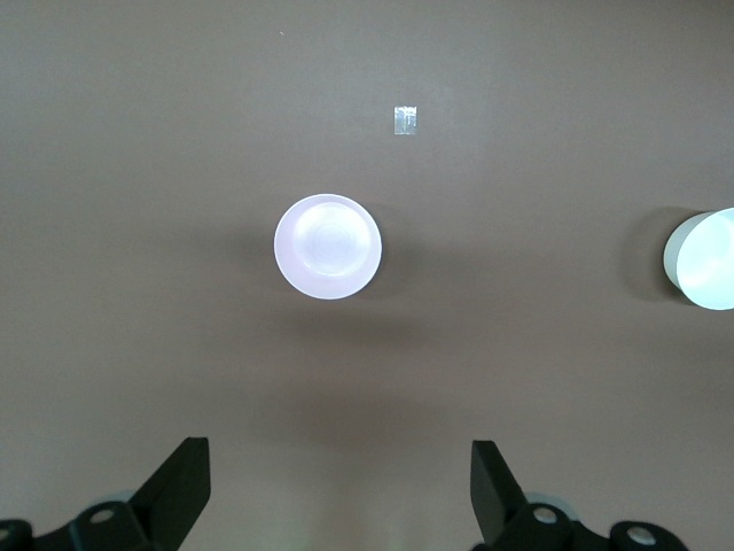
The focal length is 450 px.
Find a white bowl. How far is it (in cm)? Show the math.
Position in the image: (327, 235)
Opposite edges: (274, 246), (381, 246)
Apparent span = 381 - 274 = 107 px
Physical span ≈ 12.6 cm
Distance = focal length * physical span / apparent span = 450 * 12.6 / 107 = 53.0 cm
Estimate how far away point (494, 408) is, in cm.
59.4
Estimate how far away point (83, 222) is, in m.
0.53
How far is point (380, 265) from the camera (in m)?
0.54
